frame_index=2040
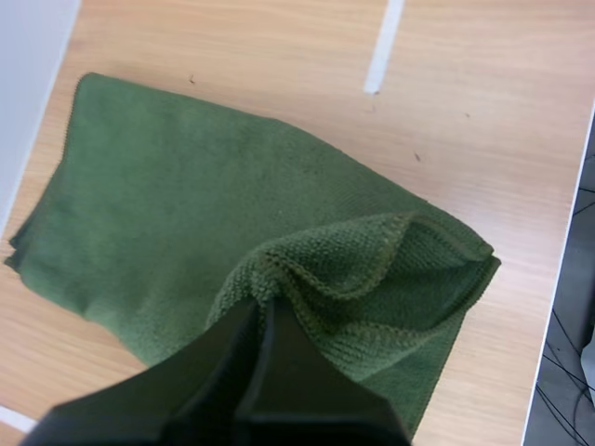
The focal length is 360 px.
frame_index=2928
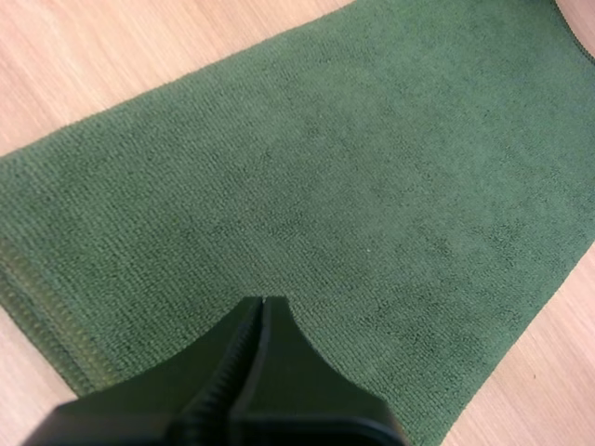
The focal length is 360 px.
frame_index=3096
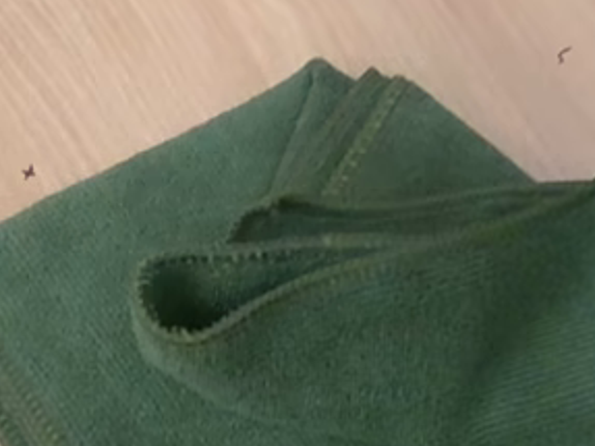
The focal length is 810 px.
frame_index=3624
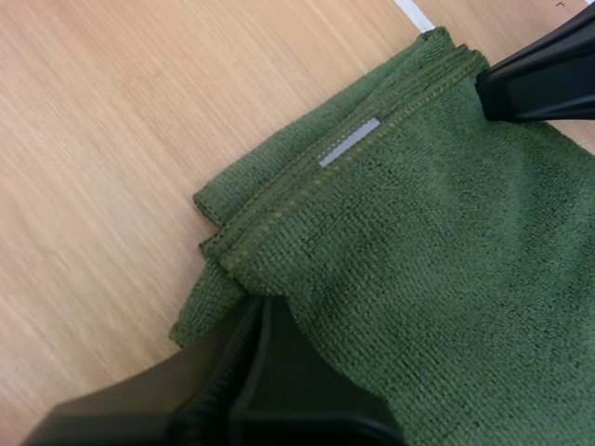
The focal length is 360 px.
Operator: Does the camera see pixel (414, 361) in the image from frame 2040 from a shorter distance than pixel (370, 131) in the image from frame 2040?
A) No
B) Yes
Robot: B
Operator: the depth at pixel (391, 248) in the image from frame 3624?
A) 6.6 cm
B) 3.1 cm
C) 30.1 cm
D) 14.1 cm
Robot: D
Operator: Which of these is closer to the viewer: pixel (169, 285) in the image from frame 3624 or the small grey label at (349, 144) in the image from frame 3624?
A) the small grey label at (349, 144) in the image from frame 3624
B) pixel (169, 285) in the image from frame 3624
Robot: B
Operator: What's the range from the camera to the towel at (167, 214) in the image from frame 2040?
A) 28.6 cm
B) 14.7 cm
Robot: A
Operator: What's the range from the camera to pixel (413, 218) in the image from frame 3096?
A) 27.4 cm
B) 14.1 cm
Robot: A
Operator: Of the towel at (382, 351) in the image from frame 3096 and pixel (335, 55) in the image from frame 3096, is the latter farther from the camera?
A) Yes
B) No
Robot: A
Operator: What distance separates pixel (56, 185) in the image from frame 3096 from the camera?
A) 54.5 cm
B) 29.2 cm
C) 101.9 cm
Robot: B
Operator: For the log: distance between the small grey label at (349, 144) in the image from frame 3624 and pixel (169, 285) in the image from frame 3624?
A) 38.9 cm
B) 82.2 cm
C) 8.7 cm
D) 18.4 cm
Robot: C
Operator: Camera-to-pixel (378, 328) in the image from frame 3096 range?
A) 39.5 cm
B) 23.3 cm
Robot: B
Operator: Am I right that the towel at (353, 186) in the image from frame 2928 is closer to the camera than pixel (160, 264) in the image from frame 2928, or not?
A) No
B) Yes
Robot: A
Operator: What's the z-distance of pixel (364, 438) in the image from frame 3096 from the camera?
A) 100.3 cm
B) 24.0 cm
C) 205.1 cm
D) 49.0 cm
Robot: B
